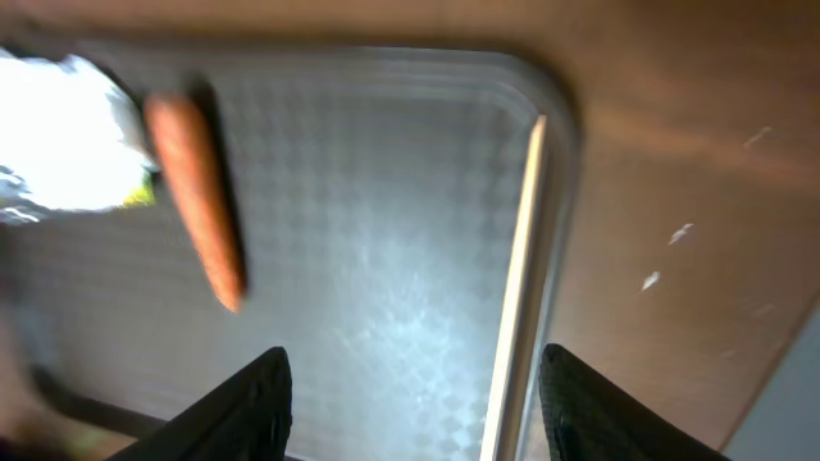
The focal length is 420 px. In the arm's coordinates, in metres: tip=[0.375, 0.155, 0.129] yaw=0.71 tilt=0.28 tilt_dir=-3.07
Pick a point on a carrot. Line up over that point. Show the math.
Carrot: at (177, 127)
Spot straight below the gripper: (466, 227)
Gap right in the image ≈ -0.157 m
Gap up in the image ≈ 0.053 m
Image right, in the arm's axes = (cos(yaw), sin(yaw)) = (cos(0.71), sin(0.71)) = (0.758, 0.652)
Image up, in the arm's axes = (-sin(yaw), cos(yaw)) = (-0.652, 0.758)
Move = gap right * image right + gap up * image up = -0.157 * (0.758, 0.652) + 0.053 * (-0.652, 0.758) = (-0.154, -0.062) m
Goal = tip + move = (0.375, 0.155) + (-0.154, -0.062) = (0.221, 0.093) m
Distance to move = sqrt((-0.154)^2 + (-0.062)^2) = 0.166 m
Lined up already (within 0.02 m)? 0.166 >= 0.02, so no
